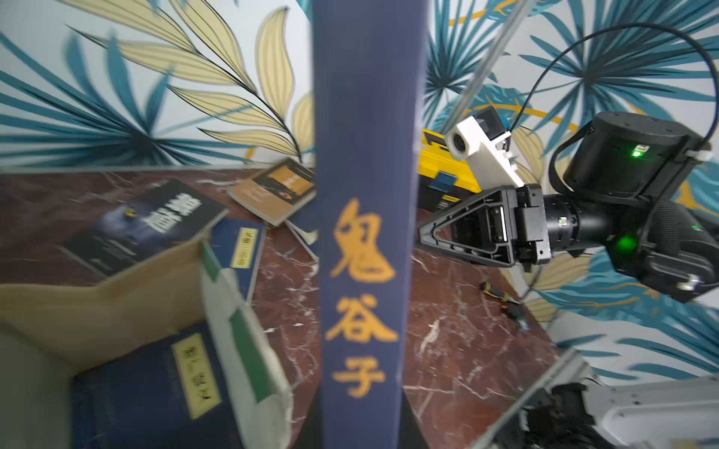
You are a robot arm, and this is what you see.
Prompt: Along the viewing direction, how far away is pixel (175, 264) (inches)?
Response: 10.2 in

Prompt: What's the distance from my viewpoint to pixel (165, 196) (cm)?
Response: 51.8 cm

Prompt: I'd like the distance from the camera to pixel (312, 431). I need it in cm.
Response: 6.1 cm

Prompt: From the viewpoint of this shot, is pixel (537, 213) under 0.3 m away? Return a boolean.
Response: true

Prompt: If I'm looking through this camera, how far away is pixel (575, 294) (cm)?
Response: 68.4 cm

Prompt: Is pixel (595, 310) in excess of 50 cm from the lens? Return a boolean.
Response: true

